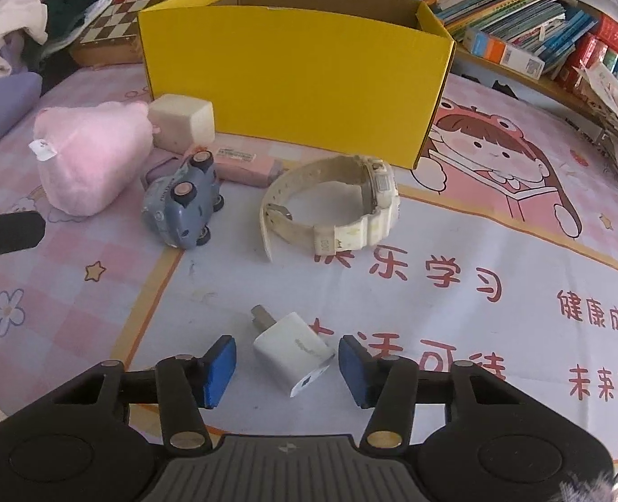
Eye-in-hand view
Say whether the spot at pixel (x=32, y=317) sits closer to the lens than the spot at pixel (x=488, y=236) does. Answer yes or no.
yes

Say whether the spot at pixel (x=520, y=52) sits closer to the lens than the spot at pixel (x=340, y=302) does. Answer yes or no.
no

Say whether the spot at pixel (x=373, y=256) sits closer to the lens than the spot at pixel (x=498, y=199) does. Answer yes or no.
yes

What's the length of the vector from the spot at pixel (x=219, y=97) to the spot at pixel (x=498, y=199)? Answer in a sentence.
The spot at pixel (x=219, y=97) and the spot at pixel (x=498, y=199) are 25.3 cm apart.

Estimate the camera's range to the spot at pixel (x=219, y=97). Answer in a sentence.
The spot at pixel (x=219, y=97) sits 24.6 cm from the camera.

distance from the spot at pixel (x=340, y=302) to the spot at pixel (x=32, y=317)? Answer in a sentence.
The Euclidean distance from the spot at pixel (x=340, y=302) to the spot at pixel (x=32, y=317) measures 19.6 cm.

